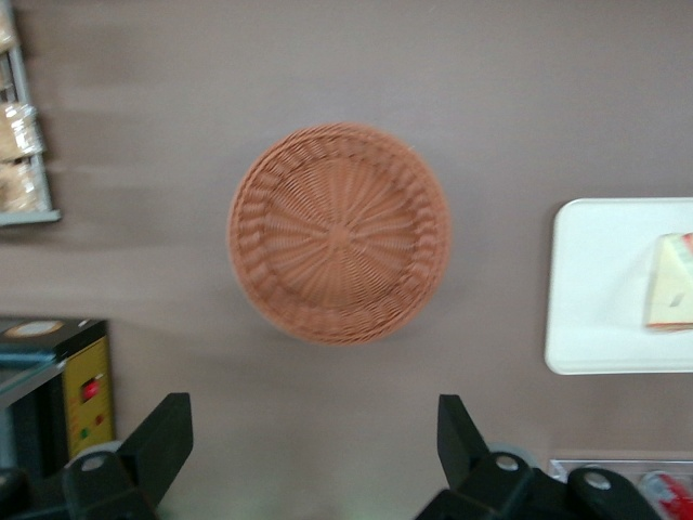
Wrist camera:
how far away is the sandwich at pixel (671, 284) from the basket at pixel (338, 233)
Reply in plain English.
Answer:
Around 19.8 inches.
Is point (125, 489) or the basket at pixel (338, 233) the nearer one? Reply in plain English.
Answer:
Point (125, 489) is closer.
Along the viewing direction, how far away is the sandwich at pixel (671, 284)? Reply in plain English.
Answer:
24.6 inches.
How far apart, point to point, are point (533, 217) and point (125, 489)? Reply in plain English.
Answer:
Approximately 24.3 inches.
